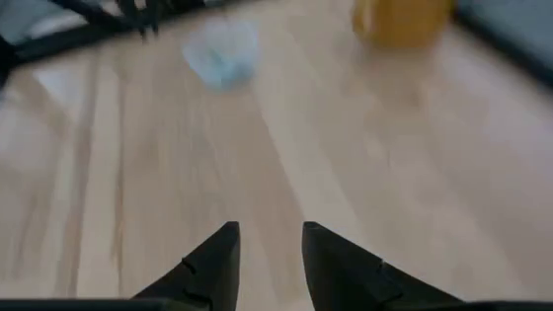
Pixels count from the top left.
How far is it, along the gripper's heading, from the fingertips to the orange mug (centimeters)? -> 36.0 cm
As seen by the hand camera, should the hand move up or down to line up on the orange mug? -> Up
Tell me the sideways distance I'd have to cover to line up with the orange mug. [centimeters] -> Right: 19.0 cm
